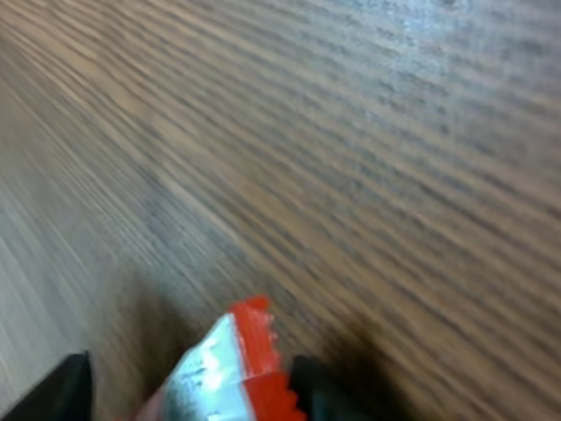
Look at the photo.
The point at (x=2, y=80) and the point at (x=306, y=148): which of them is farther from the lens?
the point at (x=2, y=80)
how far away is the point at (x=379, y=7) from the camera in this shot
approx. 8.4 cm
What's the camera depth reading for the point at (x=541, y=398)?
approx. 7.4 cm
In this image, which is closer: the point at (x=50, y=99) or the point at (x=206, y=378)?
the point at (x=206, y=378)
What's the z-distance of the point at (x=393, y=83) from the camera?
approx. 8.4 cm
